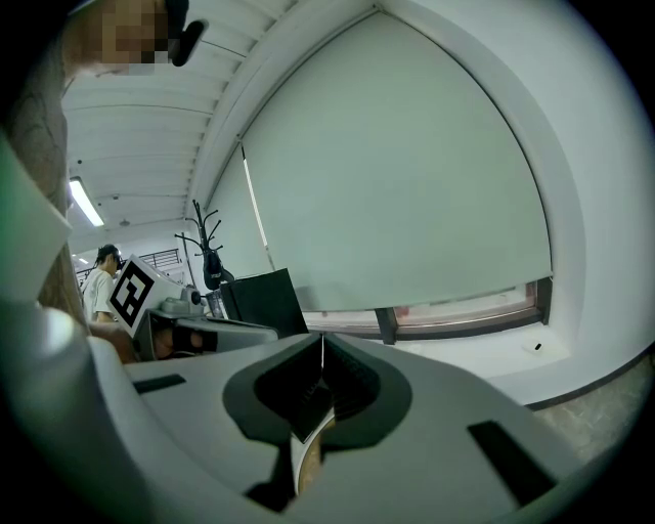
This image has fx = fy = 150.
The camera sees the surface at [391, 251] at a depth of 27.9 inches.
For the surface at [426, 316] versus the surface at [394, 164], the deeper object is the surface at [426, 316].
Measured in 3D, the distance from the surface at [309, 139] to the surface at [259, 137] is 26.2 inches.
The camera sees the surface at [259, 137] at a depth of 43.8 inches.
Depth-wise, of the surface at [309, 139] and the surface at [233, 206], the nearer is the surface at [309, 139].
